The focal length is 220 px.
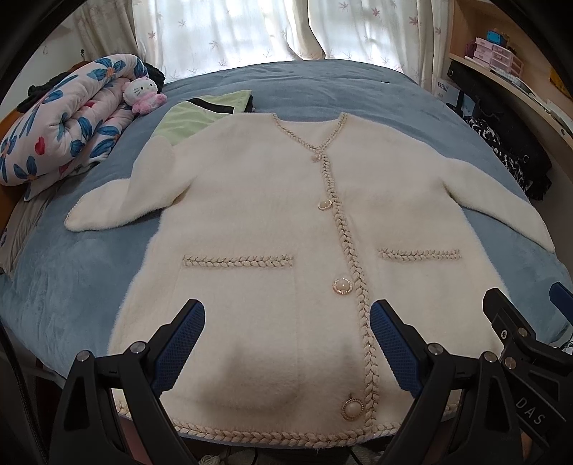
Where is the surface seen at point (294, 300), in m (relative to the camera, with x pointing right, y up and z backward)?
(0.008, -0.058, -0.226)

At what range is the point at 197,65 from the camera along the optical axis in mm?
887

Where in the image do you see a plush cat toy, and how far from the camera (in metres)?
(143,95), 0.619 metres

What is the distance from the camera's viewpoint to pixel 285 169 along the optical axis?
362 millimetres

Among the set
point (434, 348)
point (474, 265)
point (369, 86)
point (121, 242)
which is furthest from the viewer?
point (369, 86)

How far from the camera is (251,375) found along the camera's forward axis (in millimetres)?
178

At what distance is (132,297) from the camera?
0.231 metres

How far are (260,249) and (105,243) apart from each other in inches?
12.18

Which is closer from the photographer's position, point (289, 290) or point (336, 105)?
point (289, 290)

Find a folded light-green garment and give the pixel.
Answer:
(200,114)

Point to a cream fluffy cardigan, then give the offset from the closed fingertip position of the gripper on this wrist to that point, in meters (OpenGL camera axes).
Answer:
(258, 200), offset (-0.041, 0.099, -0.191)

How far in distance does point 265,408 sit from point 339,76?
1035mm

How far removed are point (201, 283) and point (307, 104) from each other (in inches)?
22.02

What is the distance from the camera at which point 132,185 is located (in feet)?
1.142

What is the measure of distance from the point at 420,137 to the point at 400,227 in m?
0.341

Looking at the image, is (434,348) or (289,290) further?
(289,290)

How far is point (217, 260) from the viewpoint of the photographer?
263 millimetres

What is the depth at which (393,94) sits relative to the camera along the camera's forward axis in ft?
1.950

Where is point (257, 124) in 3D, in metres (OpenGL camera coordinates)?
(-0.063, 0.268, -0.442)

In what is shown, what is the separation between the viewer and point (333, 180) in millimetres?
339

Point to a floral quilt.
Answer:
(61,122)
